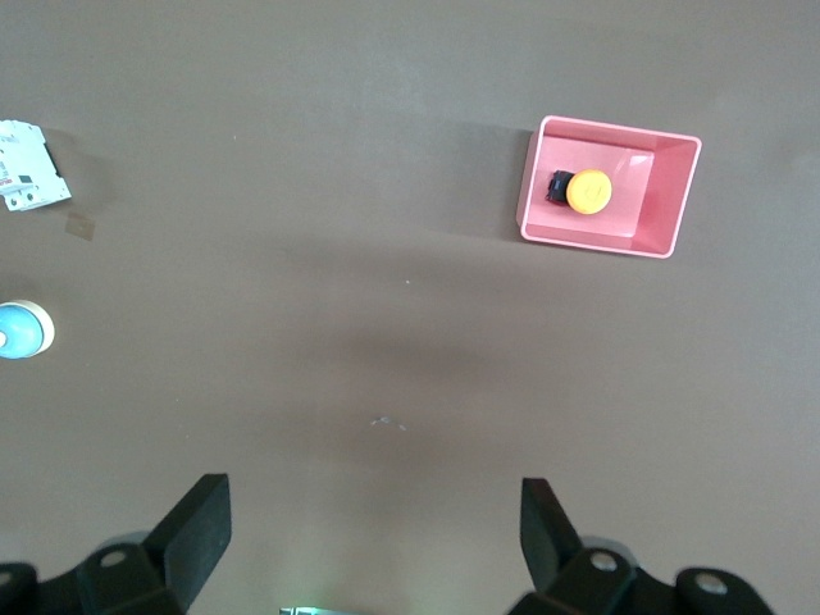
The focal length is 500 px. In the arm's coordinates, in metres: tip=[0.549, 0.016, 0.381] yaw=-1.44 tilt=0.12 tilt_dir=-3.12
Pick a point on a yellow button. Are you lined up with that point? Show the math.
Yellow button: pixel (591, 186)
Where the gripper would land: (403, 280)
Gap right in the image ≈ 0.166 m
Gap up in the image ≈ 0.097 m
Image right, in the arm's axes = (cos(yaw), sin(yaw)) = (cos(-1.44), sin(-1.44)) = (0.130, -0.991)
Image up, in the arm's axes = (-sin(yaw), cos(yaw)) = (0.991, 0.130)
Move = gap right · image right + gap up · image up = 0.166 · (0.130, -0.991) + 0.097 · (0.991, 0.130) = (0.118, -0.152) m
New position = tip + move = (0.549, 0.016) + (0.118, -0.152) = (0.667, -0.136) m
Distance to move = √(0.118² + (-0.152)²) = 0.192 m
Lined up (within 0.02 m)? 0.192 ≥ 0.02, so no
